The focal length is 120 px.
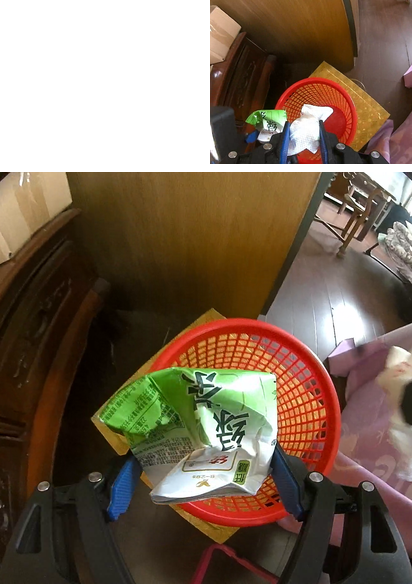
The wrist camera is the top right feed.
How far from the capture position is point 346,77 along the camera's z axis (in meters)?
0.448

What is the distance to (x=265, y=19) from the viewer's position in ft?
1.302

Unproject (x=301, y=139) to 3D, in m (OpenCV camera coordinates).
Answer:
(-0.008, 0.052, 0.096)

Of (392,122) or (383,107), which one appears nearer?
(392,122)

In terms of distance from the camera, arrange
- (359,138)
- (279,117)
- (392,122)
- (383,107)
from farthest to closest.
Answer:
(383,107), (392,122), (359,138), (279,117)

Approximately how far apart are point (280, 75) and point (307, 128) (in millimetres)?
713

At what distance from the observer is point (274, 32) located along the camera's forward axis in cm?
47.5

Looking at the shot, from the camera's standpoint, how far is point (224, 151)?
2.88 inches

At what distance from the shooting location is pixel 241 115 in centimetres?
42.8

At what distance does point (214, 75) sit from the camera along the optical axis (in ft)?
1.266

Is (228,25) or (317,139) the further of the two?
(228,25)

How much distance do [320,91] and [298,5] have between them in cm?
28.3

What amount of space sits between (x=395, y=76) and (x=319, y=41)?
439 millimetres

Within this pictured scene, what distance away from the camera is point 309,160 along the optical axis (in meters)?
0.215

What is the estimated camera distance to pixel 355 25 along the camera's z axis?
1.179 ft

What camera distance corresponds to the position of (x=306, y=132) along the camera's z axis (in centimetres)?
9.7

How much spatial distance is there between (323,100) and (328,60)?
11.48 inches

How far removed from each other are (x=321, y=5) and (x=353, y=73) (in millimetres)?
415

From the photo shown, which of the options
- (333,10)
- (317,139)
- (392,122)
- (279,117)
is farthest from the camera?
(392,122)

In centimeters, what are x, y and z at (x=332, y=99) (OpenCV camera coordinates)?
(6.8, 5.4, 36.2)

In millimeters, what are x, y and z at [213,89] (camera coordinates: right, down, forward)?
(-401, 19, 350)

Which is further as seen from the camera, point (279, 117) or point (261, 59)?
point (261, 59)

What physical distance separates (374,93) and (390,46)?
1.081 ft
